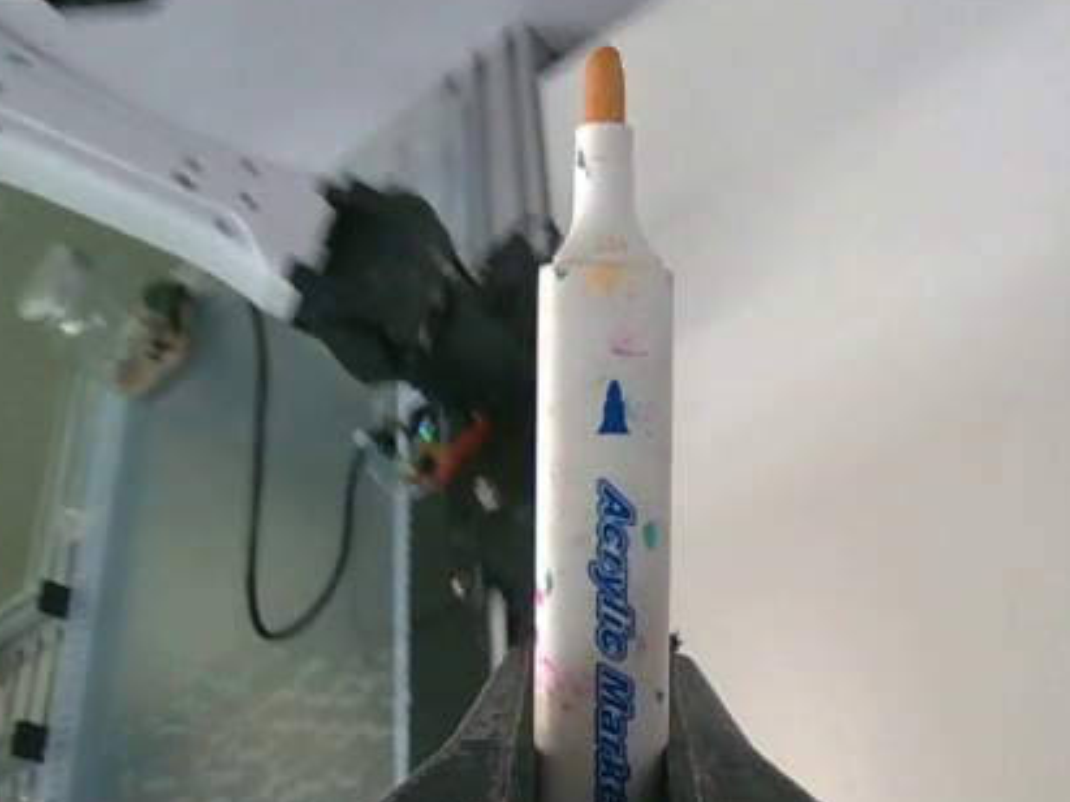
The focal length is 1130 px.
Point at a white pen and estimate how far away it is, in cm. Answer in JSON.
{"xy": [602, 285], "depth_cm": 10.3}
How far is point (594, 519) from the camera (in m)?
0.103
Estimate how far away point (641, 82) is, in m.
0.707
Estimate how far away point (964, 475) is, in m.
0.469
